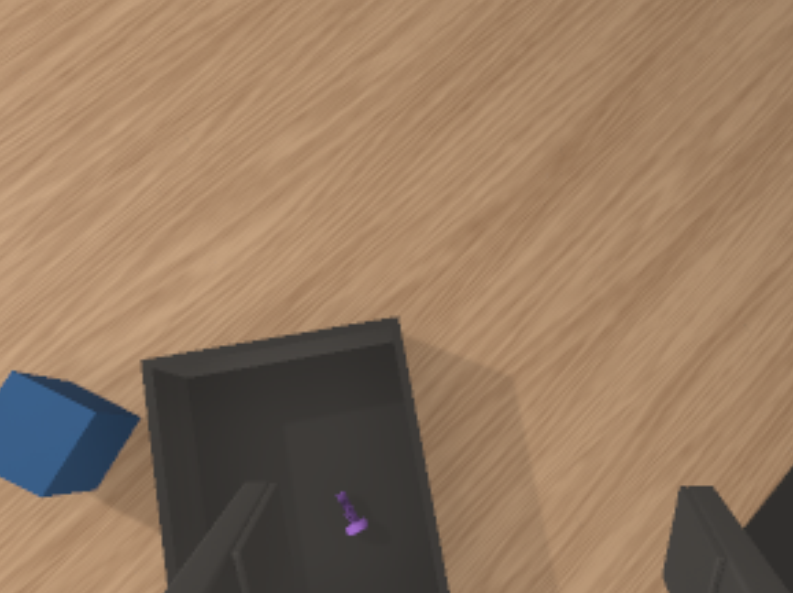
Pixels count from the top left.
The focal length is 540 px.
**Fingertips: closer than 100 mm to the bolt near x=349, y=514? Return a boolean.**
False

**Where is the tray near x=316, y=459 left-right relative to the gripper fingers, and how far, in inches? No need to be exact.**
left 4

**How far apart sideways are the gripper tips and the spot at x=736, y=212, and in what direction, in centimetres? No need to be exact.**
right 17

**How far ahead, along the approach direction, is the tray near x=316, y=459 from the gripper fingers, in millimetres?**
170

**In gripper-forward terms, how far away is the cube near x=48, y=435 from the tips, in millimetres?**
132

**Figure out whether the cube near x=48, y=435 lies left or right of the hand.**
left

